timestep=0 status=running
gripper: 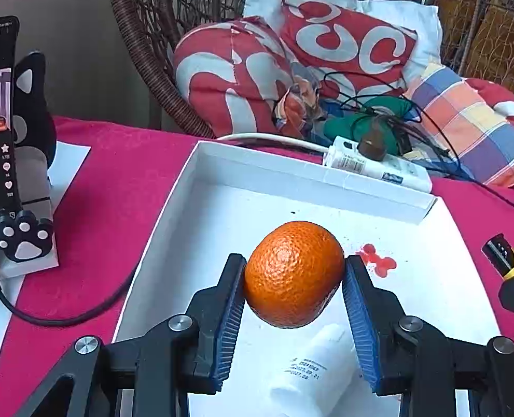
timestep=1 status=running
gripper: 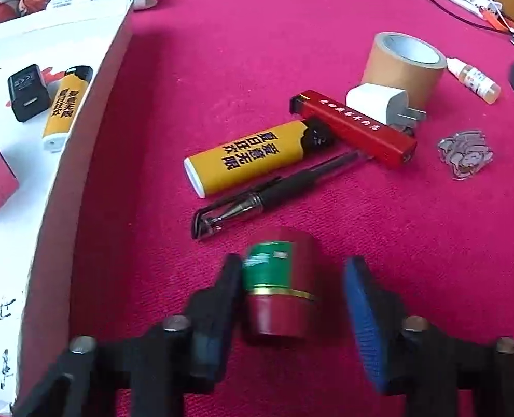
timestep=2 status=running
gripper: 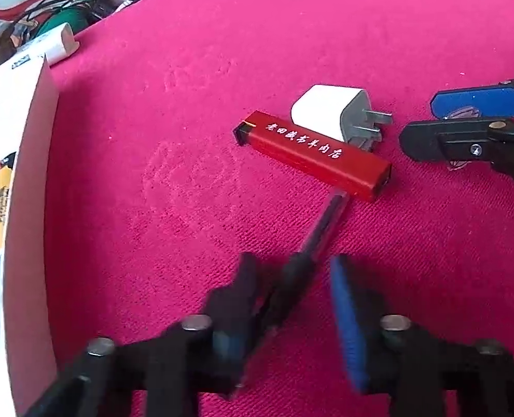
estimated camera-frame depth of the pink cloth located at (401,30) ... 217 millimeters
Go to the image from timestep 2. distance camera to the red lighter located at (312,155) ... 134 millimeters
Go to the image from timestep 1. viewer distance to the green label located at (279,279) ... 99 millimeters
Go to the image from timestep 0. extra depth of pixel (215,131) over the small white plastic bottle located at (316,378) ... 222 millimeters
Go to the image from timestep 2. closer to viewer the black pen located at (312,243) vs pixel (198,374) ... pixel (198,374)
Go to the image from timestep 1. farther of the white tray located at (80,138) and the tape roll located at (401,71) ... the tape roll
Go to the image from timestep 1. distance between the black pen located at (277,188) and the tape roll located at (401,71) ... 105 millimeters
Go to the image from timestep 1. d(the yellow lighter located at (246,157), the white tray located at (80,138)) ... 83 millimeters
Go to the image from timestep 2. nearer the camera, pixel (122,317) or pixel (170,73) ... pixel (122,317)
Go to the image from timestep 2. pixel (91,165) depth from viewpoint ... 173 millimeters
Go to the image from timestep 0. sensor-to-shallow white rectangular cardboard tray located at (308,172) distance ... 291 millimeters
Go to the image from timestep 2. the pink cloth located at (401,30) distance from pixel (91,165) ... 256 millimeters
